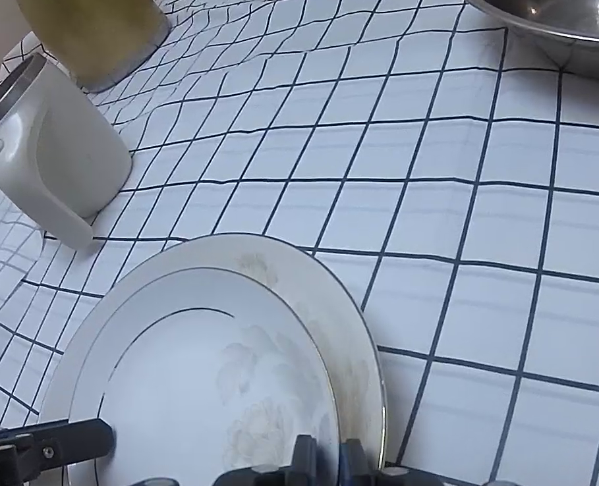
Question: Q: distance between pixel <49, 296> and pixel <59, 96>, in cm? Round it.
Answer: 16 cm

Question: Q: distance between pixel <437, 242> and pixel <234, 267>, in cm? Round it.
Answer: 10 cm

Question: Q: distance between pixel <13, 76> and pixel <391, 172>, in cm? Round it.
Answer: 32 cm

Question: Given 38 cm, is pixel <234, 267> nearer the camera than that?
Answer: yes

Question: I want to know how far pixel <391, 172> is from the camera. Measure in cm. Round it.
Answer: The depth is 26 cm.

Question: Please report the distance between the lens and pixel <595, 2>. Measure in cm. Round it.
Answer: I'd estimate 27 cm.

